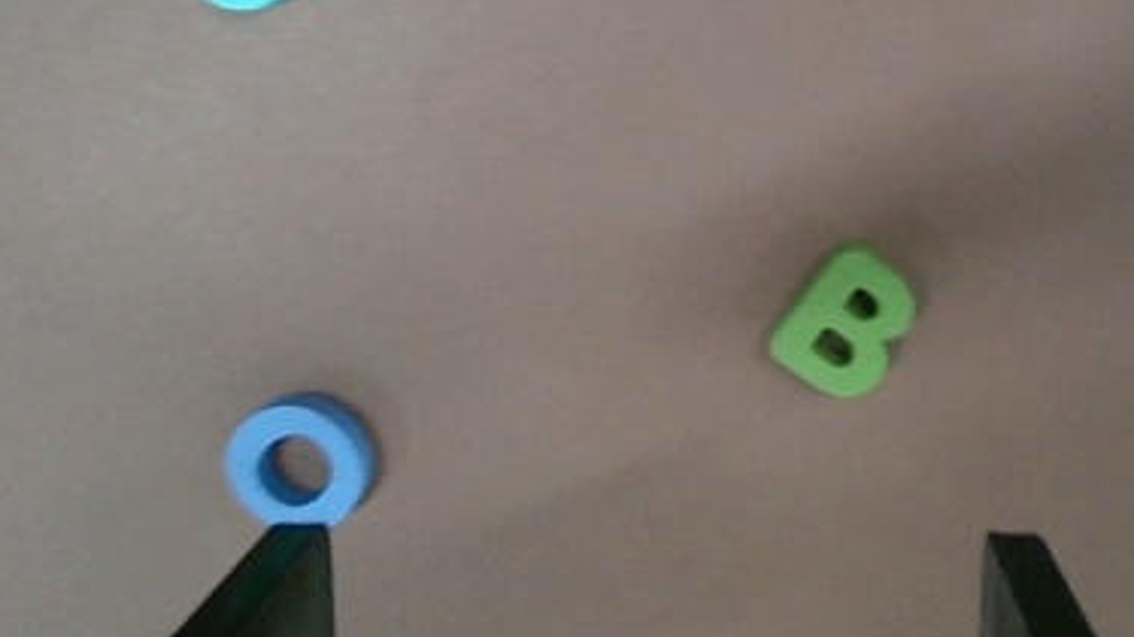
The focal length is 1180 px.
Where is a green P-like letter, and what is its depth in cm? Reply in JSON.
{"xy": [859, 304], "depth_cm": 26.5}
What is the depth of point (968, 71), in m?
0.255
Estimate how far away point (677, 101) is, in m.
0.260
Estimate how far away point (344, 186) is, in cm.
26.8
